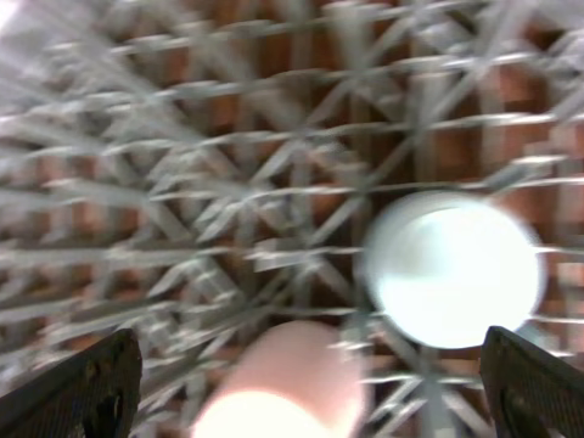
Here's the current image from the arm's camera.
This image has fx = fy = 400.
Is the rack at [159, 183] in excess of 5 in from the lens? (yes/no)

Yes.

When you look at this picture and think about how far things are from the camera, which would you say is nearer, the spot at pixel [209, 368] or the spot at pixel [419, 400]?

The spot at pixel [419, 400].

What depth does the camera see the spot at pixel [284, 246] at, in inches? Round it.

10 in.

